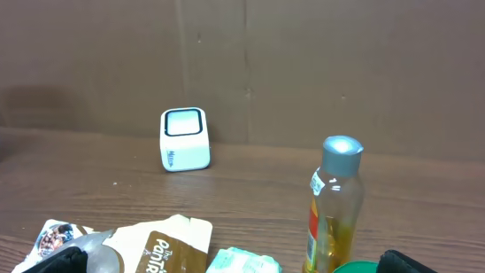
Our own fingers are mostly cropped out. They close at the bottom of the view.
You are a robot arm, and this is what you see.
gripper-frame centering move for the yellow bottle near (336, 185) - 7.9 centimeters right / 4.9 centimeters down
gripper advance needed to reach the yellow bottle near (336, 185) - 13.7 centimeters
